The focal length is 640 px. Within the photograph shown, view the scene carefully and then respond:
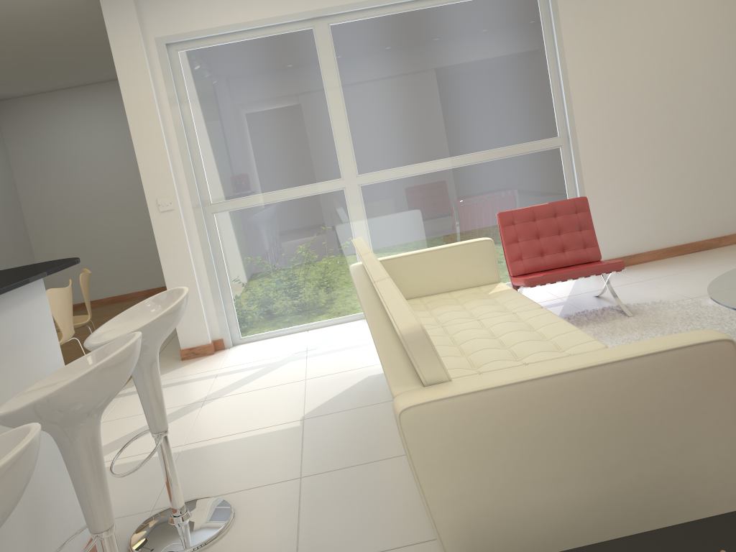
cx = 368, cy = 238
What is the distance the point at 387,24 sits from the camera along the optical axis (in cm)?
548

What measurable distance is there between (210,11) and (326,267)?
7.79 feet

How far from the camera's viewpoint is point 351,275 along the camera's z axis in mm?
3851

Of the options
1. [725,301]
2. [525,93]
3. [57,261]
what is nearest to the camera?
[57,261]

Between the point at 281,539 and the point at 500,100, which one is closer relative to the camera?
the point at 281,539

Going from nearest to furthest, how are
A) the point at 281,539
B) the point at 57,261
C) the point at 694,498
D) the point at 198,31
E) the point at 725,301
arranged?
the point at 694,498 < the point at 281,539 < the point at 57,261 < the point at 725,301 < the point at 198,31

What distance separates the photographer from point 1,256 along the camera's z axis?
8.45 m

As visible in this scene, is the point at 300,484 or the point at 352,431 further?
the point at 352,431

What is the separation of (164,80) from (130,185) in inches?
176

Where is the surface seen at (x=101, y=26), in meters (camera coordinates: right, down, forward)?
(-2.67, -2.13, 6.39)

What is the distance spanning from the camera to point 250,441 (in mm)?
3514

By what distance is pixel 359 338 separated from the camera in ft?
16.9

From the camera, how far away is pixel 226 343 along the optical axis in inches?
221

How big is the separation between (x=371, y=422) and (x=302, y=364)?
1.36 meters

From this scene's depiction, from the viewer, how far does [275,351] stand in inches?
206

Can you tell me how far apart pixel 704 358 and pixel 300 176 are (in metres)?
4.18

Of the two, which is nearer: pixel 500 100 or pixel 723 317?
pixel 723 317

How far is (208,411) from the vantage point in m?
4.11

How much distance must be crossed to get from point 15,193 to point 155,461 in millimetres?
7155

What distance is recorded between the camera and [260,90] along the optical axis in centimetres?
545

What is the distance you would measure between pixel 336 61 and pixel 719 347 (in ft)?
14.2

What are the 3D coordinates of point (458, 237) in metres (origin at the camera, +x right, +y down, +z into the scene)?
(0.82, -0.01, 5.73)

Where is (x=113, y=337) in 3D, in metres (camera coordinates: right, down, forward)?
(-1.03, 0.40, 2.57)
